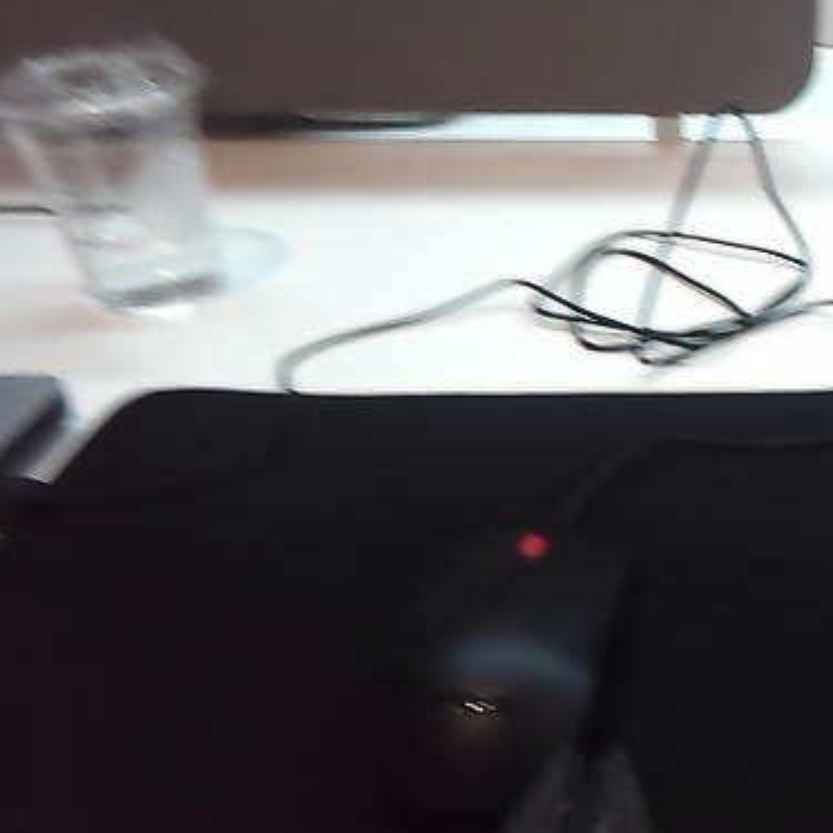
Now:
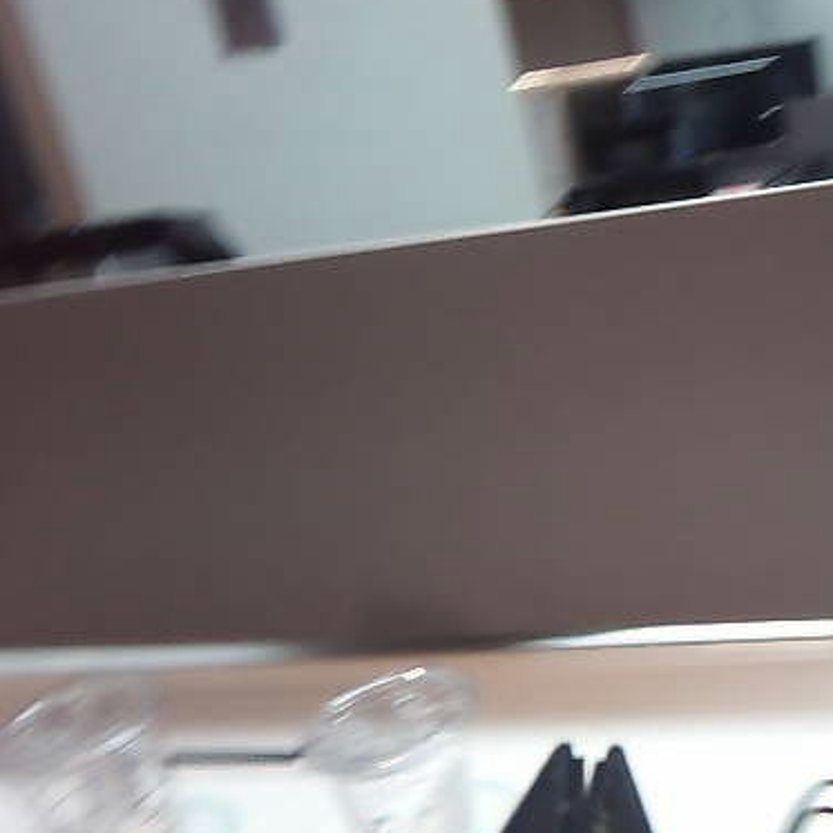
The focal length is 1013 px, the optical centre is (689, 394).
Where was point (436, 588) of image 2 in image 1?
[189, 46]
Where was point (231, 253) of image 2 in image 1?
out of view
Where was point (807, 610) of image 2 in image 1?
[625, 97]
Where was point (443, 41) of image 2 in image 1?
out of view
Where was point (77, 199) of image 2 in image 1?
out of view
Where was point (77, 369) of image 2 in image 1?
out of view
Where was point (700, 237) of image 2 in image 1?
out of view
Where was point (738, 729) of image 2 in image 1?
[535, 196]
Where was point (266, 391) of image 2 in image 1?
out of view
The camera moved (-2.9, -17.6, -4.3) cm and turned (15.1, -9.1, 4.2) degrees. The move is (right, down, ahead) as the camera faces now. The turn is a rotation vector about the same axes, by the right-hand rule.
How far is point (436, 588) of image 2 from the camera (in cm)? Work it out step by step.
Match in image 1: (189, 46)
Lens distortion: small
Without the rotation = (189, 46) rotated by (-15.1, 9.1, -4.2) degrees = (382, 365)
Parallax in y = 365 − 588 = -223 px
Pixels from centre = 365 − 394 = -29 px
Depth = (focal length × move down − pixels from centre × move ahead) ÷ parallax = (1013 × (-17.6) − (-29) × (-4.3)) ÷ (-223) = (-17828.8 − 124.7) ÷ (-223) = -17953.5 ÷ (-223) = 80.5 cm
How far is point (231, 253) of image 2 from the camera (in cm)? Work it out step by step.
Match in image 1: out of view, so can't triangulate
Depth ≈ 146.3 cm
